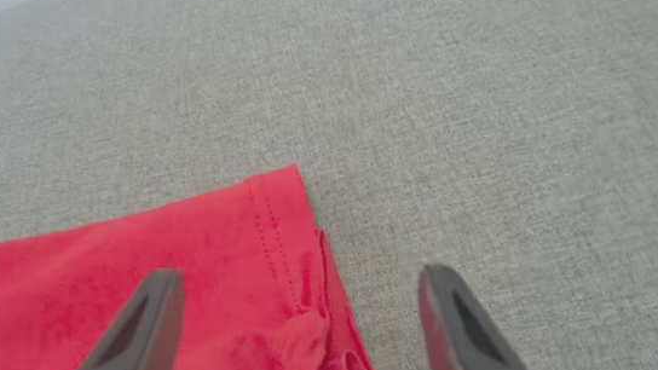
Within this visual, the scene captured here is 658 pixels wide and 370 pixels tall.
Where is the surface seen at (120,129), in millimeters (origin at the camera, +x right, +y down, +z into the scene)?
(-91, -24, 265)

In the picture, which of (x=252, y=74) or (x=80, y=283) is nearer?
(x=80, y=283)

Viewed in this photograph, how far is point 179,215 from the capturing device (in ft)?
0.693

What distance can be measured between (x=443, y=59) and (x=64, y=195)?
0.165 metres

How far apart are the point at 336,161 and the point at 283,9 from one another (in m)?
0.113

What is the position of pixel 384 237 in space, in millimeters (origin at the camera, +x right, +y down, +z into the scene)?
(19, 18, 201)

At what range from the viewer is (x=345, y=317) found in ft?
0.595

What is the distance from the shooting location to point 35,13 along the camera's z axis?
374 mm

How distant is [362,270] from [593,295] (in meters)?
0.071

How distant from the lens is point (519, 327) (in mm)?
173

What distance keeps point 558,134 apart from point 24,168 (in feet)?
0.721

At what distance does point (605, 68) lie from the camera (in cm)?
23.2

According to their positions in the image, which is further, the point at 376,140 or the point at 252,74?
the point at 252,74

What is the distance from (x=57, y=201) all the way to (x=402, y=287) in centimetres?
14.7

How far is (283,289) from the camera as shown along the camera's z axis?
189 millimetres

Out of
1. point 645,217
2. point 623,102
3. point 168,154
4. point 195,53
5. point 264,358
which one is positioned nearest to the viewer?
point 264,358

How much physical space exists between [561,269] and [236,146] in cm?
13.1

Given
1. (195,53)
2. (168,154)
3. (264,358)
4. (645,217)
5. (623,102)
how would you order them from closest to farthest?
(264,358) < (645,217) < (623,102) < (168,154) < (195,53)

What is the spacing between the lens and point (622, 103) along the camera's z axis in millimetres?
220

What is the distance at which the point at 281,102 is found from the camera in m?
0.254

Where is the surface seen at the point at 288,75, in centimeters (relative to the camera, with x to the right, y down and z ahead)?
(-1.7, -4.7, 26.6)

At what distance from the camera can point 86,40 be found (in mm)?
330
